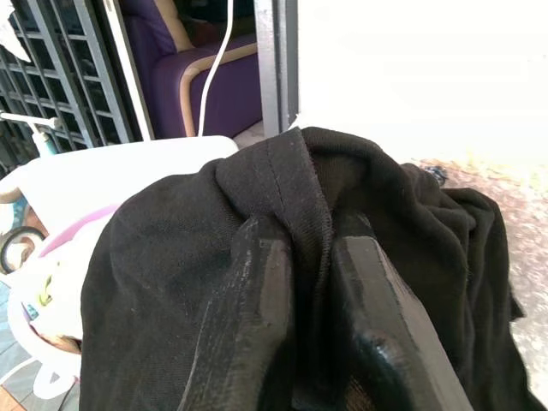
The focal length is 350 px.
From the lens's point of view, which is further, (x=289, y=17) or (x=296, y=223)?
(x=289, y=17)

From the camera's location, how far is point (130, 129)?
134.6 centimetres

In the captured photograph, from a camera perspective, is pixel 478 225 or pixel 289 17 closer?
pixel 478 225

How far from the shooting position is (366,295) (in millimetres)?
62

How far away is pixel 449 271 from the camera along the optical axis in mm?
113

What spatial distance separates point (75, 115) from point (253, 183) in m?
1.439

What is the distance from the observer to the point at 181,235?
11.3 cm

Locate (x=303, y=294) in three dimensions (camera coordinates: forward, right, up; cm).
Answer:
(7.9, 0.7, -2.1)

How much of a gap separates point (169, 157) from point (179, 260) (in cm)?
47.3

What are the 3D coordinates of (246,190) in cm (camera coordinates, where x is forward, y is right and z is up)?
(9.9, -0.8, 0.3)

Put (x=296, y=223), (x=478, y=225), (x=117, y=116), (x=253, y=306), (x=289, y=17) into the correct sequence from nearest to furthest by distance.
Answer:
(x=253, y=306) < (x=296, y=223) < (x=478, y=225) < (x=289, y=17) < (x=117, y=116)

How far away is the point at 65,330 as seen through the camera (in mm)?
346

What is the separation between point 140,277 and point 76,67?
1.355 metres

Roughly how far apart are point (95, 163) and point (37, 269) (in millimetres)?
190

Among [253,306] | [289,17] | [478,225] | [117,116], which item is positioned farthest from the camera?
[117,116]

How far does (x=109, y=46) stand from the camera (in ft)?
3.889

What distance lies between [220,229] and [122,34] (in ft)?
4.405

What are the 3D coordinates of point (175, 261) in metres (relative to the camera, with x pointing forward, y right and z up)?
(0.113, -0.032, -0.020)

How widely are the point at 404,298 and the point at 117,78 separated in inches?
54.41

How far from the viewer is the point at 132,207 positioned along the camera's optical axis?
128 mm

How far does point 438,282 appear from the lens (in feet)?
0.370

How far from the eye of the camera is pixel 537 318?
0.195 metres

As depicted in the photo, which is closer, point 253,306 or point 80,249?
point 253,306
